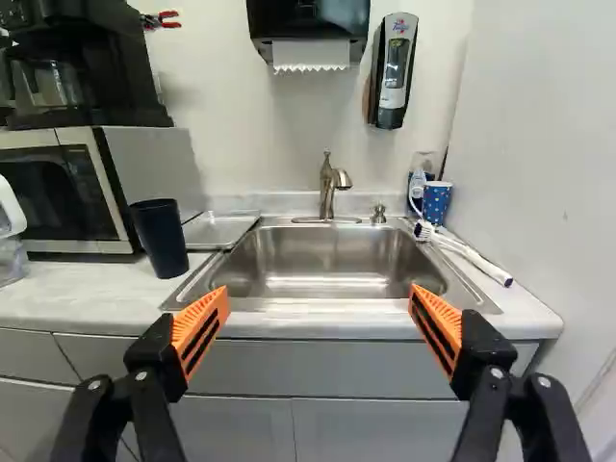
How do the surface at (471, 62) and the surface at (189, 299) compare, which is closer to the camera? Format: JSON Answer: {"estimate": "surface at (189, 299)"}
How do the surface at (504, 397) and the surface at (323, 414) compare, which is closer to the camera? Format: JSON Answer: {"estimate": "surface at (504, 397)"}
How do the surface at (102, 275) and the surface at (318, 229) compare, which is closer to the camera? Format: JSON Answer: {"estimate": "surface at (102, 275)"}
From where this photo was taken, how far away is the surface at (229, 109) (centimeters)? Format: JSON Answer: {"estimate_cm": 81}
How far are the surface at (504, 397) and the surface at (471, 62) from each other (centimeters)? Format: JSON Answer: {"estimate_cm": 90}
